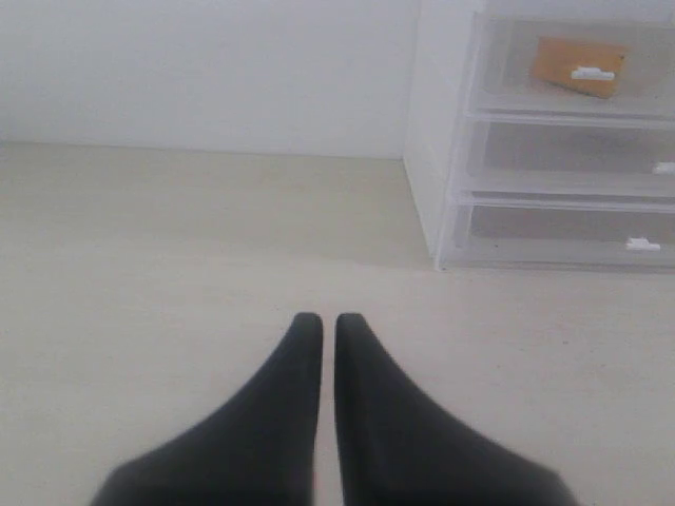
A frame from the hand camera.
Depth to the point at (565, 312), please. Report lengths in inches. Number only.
14.7
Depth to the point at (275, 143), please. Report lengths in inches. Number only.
24.8
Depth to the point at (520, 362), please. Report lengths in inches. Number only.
12.8
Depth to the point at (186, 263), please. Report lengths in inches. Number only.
16.2
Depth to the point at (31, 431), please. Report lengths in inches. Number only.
10.7
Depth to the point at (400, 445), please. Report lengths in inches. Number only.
2.5
